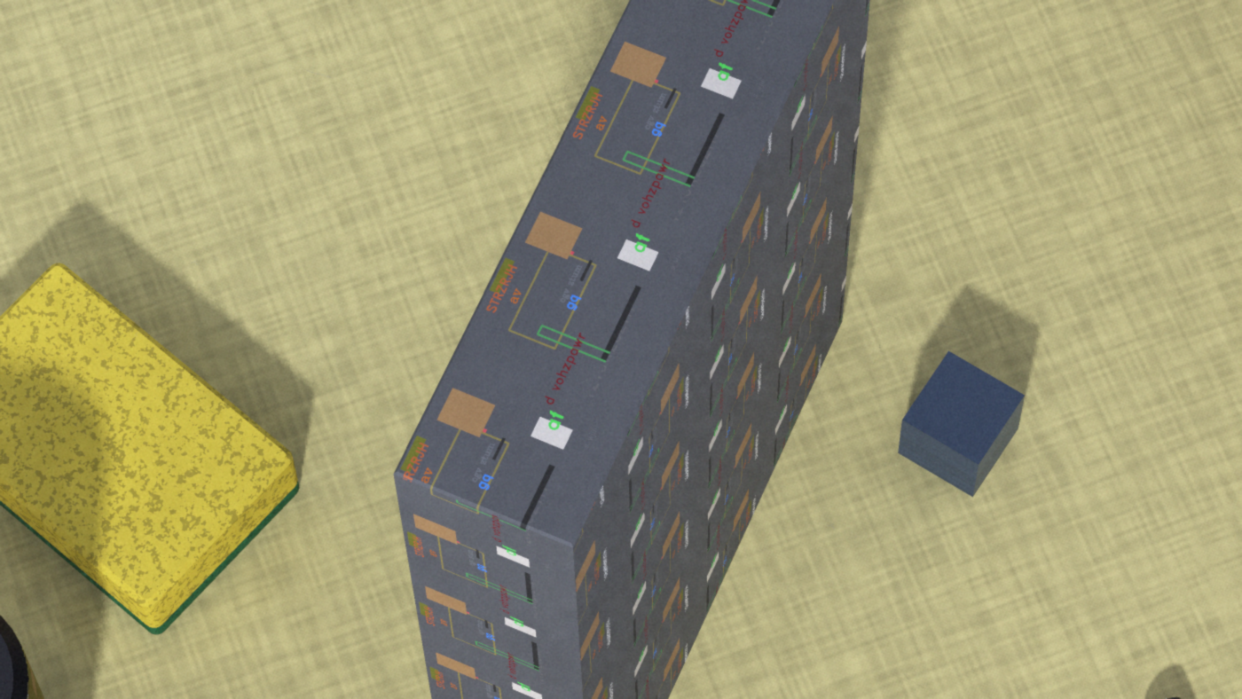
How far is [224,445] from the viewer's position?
141.9 centimetres

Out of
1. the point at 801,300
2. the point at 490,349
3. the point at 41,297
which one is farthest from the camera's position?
the point at 41,297

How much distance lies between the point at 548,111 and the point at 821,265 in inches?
6.84

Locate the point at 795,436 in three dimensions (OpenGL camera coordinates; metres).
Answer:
(0.060, -0.030, -1.450)

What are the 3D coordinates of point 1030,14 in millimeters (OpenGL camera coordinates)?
(147, 120, -1514)

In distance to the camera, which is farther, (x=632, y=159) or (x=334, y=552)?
(x=334, y=552)

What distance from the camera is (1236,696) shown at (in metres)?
1.411

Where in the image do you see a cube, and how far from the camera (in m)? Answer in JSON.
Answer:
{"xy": [960, 423], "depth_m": 1.419}

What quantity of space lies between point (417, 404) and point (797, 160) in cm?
26.4

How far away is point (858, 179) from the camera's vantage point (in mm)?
1489

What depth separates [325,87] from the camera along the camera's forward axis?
1506mm

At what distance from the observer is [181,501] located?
1411 millimetres

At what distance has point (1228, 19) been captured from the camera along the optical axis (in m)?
1.512

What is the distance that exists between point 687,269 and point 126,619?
34.9cm

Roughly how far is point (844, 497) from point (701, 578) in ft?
0.277

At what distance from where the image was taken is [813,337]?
1413mm

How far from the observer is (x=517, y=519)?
1.126 meters

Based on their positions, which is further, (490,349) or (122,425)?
(122,425)
